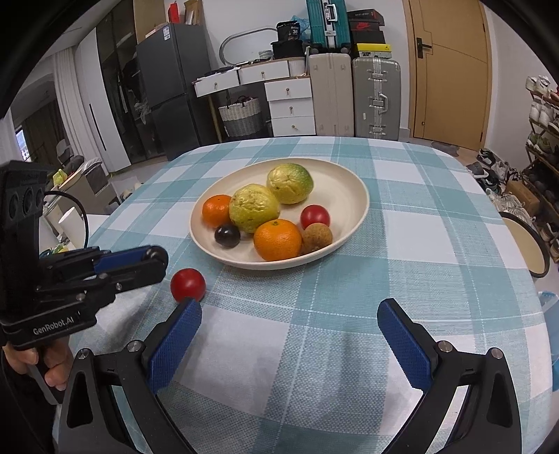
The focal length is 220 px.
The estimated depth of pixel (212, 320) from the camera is 16.3 cm.
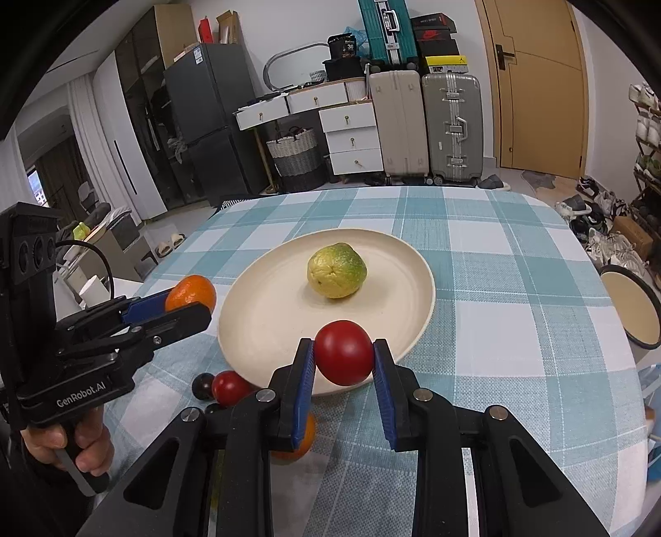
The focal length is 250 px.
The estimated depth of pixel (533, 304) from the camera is 19.5 cm.
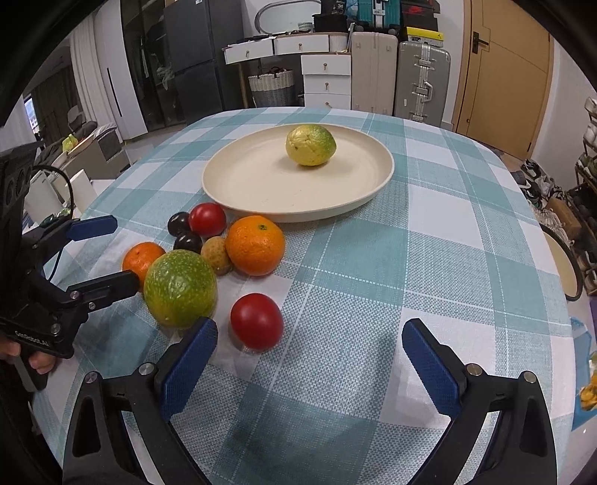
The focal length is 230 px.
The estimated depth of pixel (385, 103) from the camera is 139.3 cm.
